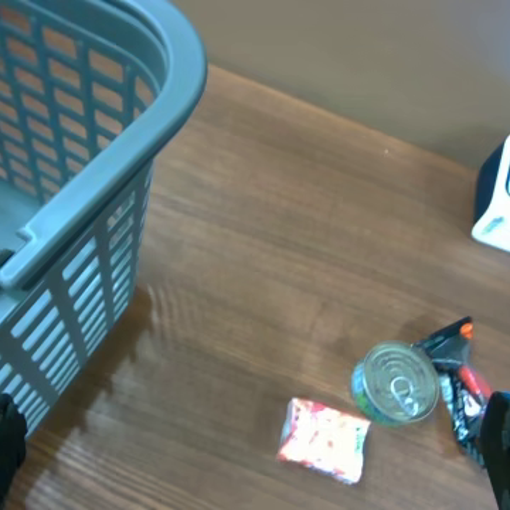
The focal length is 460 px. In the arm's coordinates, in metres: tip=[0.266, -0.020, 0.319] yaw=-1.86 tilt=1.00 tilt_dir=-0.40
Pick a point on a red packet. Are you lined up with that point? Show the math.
Red packet: at (323, 438)
Where the gripper would land if lowered vertically: (181, 498)
Gap right in the image ~ 0.114 m
Gap up in the image ~ 0.046 m
Image right, in the arm's axes = (cos(yaw), sin(yaw)) = (cos(-1.86), sin(-1.86)) = (-0.285, -0.958)
Image up, in the arm's axes = (-sin(yaw), cos(yaw)) = (0.958, -0.285)
Move = gap right * image right + gap up * image up = 0.114 * (-0.285, -0.958) + 0.046 * (0.958, -0.285) = (0.012, -0.122) m
New position = tip + move = (0.266, -0.020) + (0.012, -0.122) = (0.278, -0.142) m
Distance to move = sqrt(0.012**2 + (-0.122)**2) = 0.123 m
Lined up (within 0.02 m)? 0.123 >= 0.02, so no
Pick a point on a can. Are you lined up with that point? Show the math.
Can: at (395, 376)
Where the gripper would land if lowered vertically: (181, 498)
Gap right in the image ~ 0.188 m
Gap up in the image ~ 0.104 m
Image right, in the arm's axes = (cos(yaw), sin(yaw)) = (cos(-1.86), sin(-1.86)) = (-0.285, -0.958)
Image up, in the arm's axes = (-sin(yaw), cos(yaw)) = (0.958, -0.285)
Move = gap right * image right + gap up * image up = 0.188 * (-0.285, -0.958) + 0.104 * (0.958, -0.285) = (0.046, -0.210) m
New position = tip + move = (0.266, -0.020) + (0.046, -0.210) = (0.312, -0.230) m
Distance to move = sqrt(0.046**2 + (-0.210)**2) = 0.215 m
Lined up (within 0.02 m)? 0.215 >= 0.02, so no
